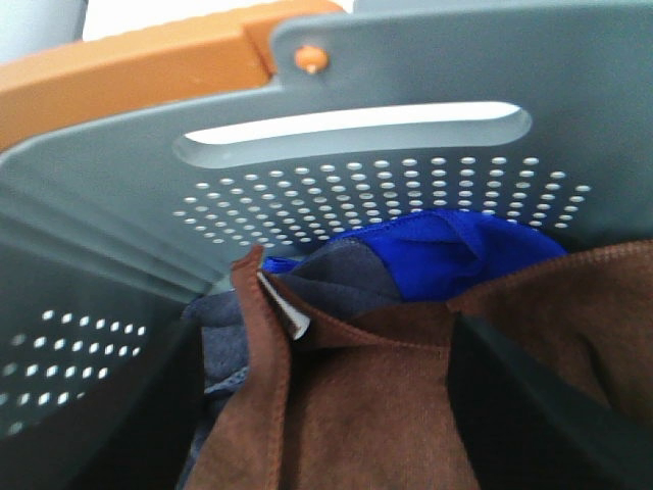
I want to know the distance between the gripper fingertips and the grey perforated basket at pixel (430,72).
That's about 8.0 cm.
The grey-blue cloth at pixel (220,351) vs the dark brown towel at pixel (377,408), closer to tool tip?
Nearer: the dark brown towel
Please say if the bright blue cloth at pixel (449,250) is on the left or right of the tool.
Hmm, right.
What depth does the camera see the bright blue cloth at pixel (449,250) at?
Roughly 23.8 cm from the viewpoint.
